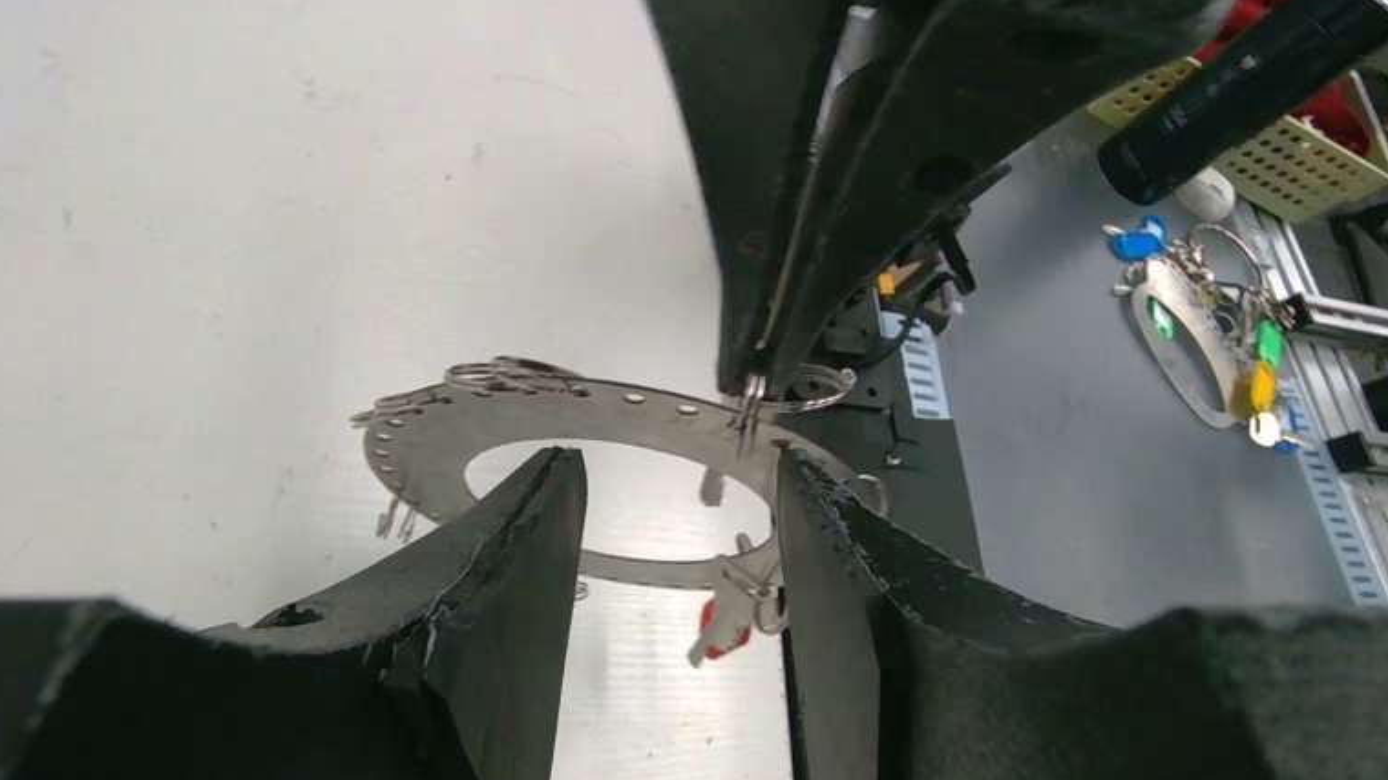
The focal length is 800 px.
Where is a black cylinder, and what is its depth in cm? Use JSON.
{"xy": [1356, 4], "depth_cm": 51.0}
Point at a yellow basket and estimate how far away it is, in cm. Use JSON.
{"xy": [1297, 174], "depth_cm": 69.9}
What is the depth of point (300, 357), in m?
0.368
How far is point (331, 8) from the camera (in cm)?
45.6
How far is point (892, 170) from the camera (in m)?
0.103
